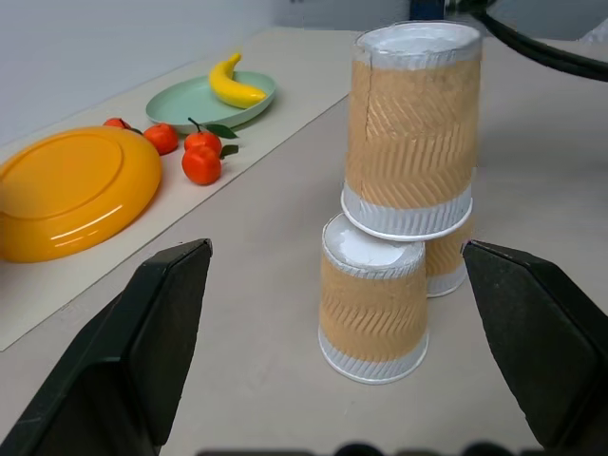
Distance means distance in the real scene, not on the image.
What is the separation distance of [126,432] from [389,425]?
0.17m

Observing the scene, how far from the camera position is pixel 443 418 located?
0.20 metres

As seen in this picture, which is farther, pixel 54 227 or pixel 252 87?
pixel 252 87

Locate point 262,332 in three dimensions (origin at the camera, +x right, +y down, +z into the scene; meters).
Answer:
(-0.027, 0.071, 0.255)

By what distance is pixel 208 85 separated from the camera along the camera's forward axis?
2.011 ft

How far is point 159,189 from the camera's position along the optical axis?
41.1 cm

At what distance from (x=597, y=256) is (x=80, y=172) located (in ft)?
1.52

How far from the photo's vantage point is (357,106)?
0.537 feet

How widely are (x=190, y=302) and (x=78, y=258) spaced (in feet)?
1.03

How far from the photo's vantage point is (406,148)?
0.16 metres

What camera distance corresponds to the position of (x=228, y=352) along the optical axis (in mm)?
247

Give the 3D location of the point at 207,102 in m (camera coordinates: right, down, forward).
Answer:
(-0.147, -0.196, 0.579)

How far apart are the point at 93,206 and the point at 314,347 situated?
0.25 meters

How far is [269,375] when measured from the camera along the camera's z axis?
0.761 feet

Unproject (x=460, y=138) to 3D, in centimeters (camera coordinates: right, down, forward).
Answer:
(6.7, -3.9, 15.9)

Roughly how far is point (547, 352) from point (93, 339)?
0.08 m

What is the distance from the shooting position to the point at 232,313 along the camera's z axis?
0.27 metres

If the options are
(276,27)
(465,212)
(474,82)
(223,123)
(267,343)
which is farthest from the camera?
(276,27)

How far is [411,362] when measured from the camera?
220 millimetres

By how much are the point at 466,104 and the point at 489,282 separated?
3.69 inches

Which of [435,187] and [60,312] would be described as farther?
[60,312]

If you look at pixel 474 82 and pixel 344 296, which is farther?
pixel 344 296

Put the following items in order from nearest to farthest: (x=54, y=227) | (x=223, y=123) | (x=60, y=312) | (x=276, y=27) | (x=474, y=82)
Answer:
(x=474, y=82)
(x=60, y=312)
(x=54, y=227)
(x=223, y=123)
(x=276, y=27)
